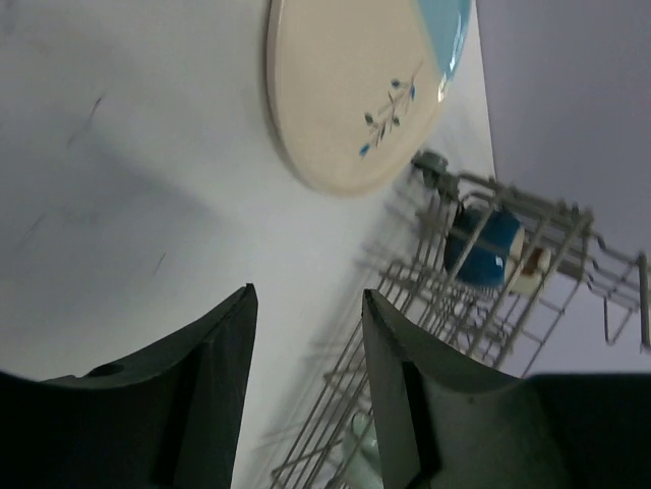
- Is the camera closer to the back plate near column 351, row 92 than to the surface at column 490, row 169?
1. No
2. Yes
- 2
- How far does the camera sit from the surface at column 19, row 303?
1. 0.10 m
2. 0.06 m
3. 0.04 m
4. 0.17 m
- 4
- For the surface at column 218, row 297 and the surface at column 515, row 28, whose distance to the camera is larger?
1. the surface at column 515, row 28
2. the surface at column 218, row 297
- 1
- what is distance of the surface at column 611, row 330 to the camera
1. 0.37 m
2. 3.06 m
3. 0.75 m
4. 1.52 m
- 3
